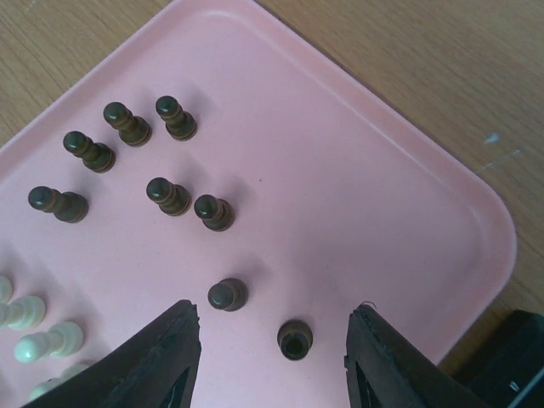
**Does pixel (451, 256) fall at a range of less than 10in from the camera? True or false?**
true

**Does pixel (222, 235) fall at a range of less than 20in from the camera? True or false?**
true

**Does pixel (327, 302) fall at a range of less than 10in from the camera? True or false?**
true

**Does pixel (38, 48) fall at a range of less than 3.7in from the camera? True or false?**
false

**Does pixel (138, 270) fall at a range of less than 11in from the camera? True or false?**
true

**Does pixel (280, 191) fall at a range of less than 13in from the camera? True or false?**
true

